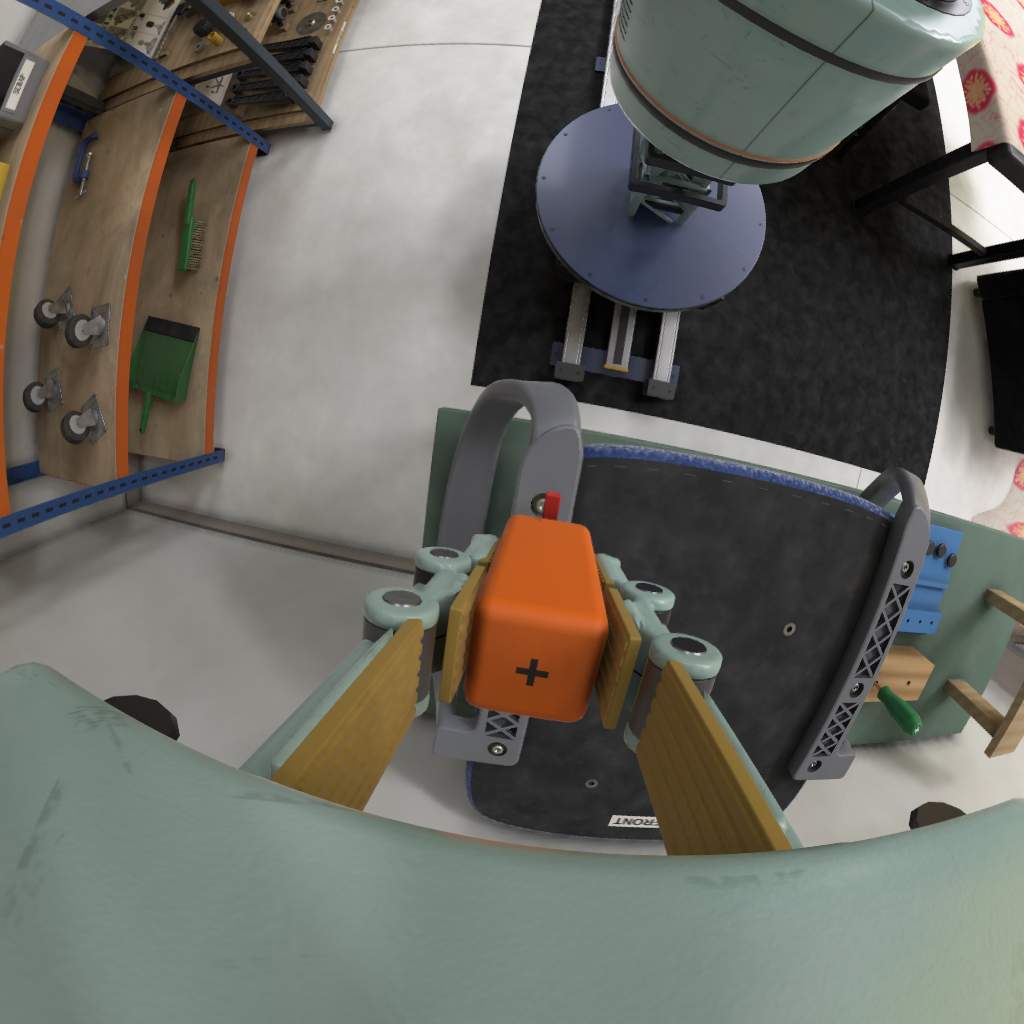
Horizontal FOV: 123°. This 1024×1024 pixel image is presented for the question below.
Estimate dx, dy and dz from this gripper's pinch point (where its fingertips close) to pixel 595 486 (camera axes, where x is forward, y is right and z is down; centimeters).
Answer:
(18.0, 5.5, -5.5)

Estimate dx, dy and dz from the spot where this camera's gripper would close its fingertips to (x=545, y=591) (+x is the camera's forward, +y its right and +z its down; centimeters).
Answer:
(-4.7, -0.1, -1.0)

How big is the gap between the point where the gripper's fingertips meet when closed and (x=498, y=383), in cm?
28.1

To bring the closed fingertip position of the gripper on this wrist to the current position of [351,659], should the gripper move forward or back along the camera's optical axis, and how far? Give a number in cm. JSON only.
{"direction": "back", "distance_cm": 9.0}

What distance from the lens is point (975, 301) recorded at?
0.942m

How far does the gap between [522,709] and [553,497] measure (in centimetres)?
12.2

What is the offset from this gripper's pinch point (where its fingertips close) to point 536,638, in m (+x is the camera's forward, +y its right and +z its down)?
(-0.059, -0.005, 0.002)

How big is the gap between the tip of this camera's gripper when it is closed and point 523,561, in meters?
0.030

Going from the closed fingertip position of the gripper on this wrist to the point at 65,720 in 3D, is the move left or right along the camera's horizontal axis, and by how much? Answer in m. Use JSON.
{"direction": "left", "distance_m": 0.049}

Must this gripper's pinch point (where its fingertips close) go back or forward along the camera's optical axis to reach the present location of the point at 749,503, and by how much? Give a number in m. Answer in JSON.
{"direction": "forward", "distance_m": 0.174}

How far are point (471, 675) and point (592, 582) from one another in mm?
53

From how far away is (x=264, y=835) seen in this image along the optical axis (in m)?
0.023

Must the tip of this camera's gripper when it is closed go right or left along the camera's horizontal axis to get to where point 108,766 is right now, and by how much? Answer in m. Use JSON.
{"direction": "left", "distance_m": 0.041}

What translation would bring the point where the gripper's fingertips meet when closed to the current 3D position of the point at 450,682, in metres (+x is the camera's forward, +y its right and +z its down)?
(-0.064, -0.030, 0.015)

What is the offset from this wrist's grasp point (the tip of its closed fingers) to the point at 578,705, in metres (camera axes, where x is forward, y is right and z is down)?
(-0.054, 0.009, 0.027)

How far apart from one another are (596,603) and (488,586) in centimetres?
3.5

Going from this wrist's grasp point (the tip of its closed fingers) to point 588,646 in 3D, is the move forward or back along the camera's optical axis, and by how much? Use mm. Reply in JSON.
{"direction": "back", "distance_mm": 60}

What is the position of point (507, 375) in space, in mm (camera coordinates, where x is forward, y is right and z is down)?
(1153, -11, -340)

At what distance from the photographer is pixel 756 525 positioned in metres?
0.375

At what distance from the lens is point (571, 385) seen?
1.149 meters
